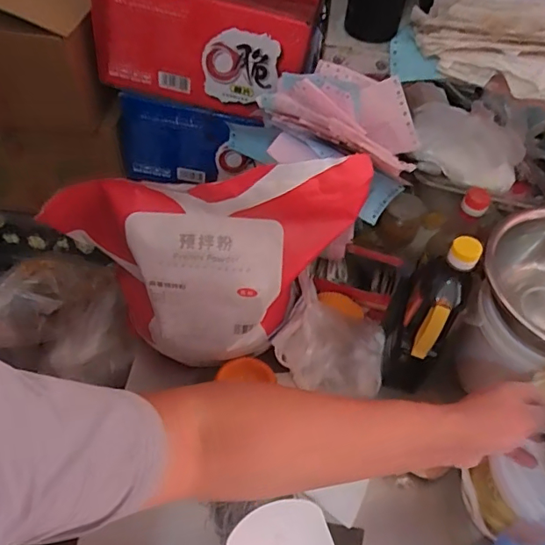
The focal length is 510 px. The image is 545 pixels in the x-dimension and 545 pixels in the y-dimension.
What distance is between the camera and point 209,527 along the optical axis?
2.075 feet

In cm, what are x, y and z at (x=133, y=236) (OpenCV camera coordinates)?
(-13.7, -3.5, 50.5)

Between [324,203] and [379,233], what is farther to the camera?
[379,233]

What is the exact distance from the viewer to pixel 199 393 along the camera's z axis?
394 mm

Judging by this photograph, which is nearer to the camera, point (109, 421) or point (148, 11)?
point (109, 421)

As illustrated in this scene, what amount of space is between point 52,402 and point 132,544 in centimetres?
43.3

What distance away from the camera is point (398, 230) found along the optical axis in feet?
2.61

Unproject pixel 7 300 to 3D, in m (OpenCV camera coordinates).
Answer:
(-0.400, 0.043, 0.769)

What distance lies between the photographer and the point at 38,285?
0.76m

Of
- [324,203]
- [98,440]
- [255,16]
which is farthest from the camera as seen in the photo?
[255,16]

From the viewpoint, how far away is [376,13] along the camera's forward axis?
1.959ft

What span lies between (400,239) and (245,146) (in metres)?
0.29

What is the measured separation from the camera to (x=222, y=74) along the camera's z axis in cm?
63.1

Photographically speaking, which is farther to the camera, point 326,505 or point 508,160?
point 508,160

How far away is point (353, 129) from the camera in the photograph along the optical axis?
605 millimetres

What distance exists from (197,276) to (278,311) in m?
0.18

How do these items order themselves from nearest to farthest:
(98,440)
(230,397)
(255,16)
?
(98,440) → (230,397) → (255,16)

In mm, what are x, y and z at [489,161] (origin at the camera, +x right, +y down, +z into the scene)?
(318, -162, 741)

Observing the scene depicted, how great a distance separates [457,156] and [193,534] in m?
0.63

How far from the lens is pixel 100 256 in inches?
38.15

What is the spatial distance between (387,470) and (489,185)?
0.49m

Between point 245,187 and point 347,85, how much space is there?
205 millimetres

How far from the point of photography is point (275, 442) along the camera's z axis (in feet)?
1.26
